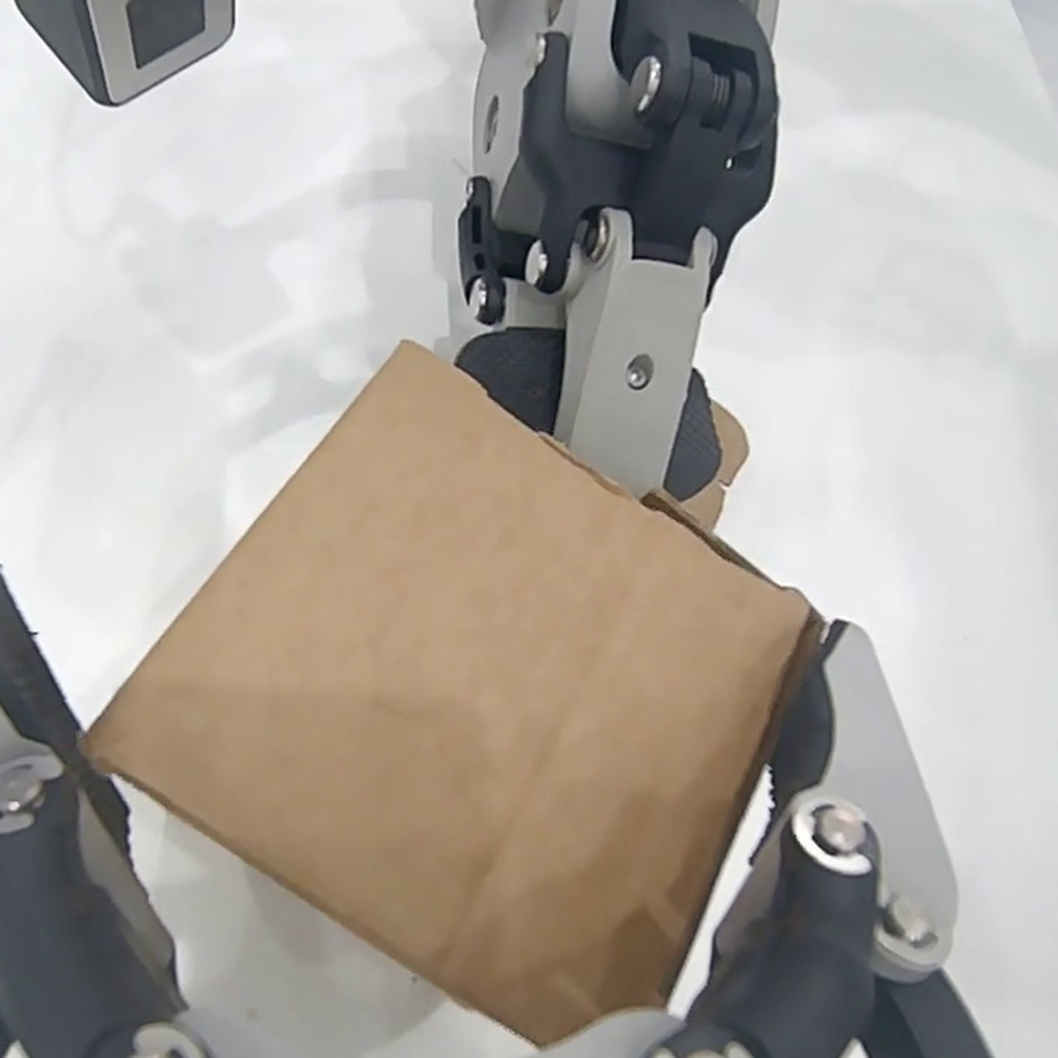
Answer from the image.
| the small brown corrugated-cardboard carton at x=472, y=695 width estimate (mm) | 82 |
